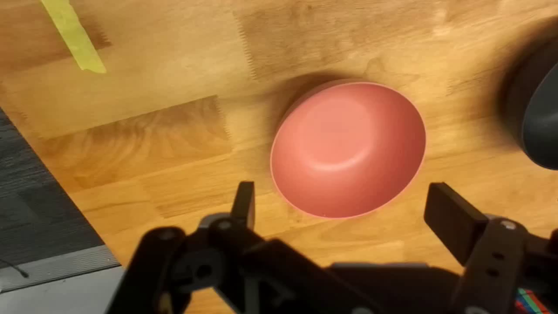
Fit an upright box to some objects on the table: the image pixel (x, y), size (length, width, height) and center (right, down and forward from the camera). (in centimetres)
pink bowl: [346, 149], [17.0, 14.7, 5.9], [7.9, -0.8, 38.4] cm

